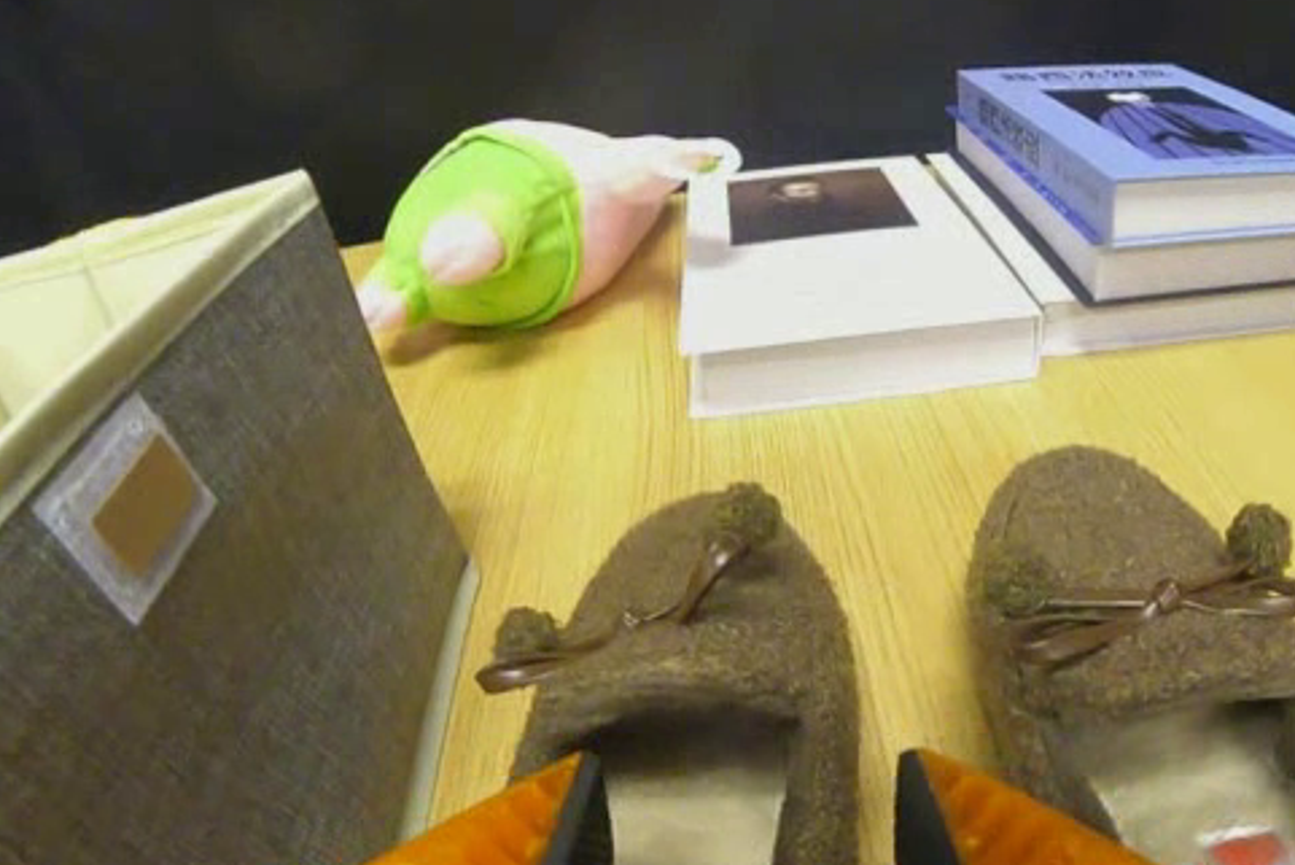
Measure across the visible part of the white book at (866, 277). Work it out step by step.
Real span ≈ 15.5 cm
Edges: (683, 298), (1001, 263)
Apparent span = √((1001 - 683)² + (298 - 263)²) = 320 px
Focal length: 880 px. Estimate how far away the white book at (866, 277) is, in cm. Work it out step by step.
Depth = focal length · real span / apparent span = 880 · 15.5 / 320 = 42.6 cm
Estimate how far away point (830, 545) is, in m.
0.302
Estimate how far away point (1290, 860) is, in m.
0.127
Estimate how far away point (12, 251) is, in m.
0.687
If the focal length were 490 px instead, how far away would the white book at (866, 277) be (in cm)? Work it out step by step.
Depth = focal length · real span / apparent span = 490 · 15.5 / 320 = 23.7 cm
